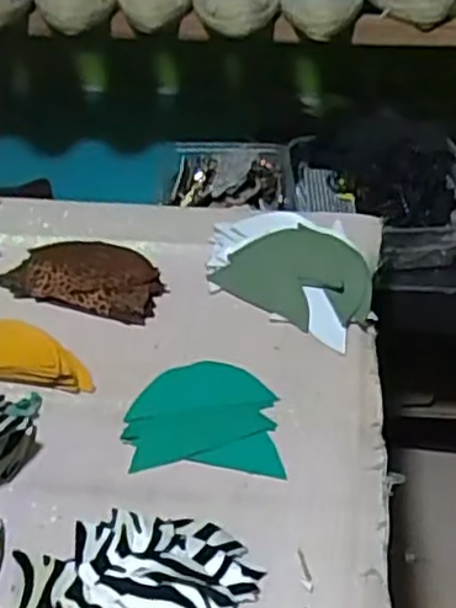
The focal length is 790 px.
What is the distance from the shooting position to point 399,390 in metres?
1.188

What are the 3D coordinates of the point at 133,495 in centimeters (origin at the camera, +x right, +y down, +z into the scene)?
(-6.9, 14.3, 58.5)

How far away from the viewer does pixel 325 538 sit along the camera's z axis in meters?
0.548

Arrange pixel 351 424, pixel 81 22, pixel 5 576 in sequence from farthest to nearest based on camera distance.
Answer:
pixel 81 22 > pixel 351 424 > pixel 5 576

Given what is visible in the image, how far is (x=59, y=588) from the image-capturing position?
20.25 inches

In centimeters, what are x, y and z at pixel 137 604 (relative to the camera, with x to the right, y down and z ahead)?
(-5.7, 19.2, 49.6)

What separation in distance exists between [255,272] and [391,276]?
0.242m

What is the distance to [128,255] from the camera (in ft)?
2.442

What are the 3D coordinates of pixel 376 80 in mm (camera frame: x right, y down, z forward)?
(214, -318, 1144)

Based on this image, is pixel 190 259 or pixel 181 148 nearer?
pixel 190 259

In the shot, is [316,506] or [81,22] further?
[81,22]

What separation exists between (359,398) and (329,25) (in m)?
0.372

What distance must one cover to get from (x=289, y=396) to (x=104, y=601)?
0.220m

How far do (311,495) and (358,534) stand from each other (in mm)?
47

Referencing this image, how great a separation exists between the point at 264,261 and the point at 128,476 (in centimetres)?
23.8

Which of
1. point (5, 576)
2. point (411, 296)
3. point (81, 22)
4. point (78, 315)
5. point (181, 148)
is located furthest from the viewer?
point (181, 148)

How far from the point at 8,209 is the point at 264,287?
0.261 m

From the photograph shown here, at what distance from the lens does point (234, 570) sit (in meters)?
0.526

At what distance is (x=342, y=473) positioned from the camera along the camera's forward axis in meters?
0.592

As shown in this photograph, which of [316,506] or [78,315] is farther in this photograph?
[78,315]

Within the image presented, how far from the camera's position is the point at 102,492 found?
23.02 inches

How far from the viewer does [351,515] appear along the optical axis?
56.3 centimetres

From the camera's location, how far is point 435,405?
122.5cm
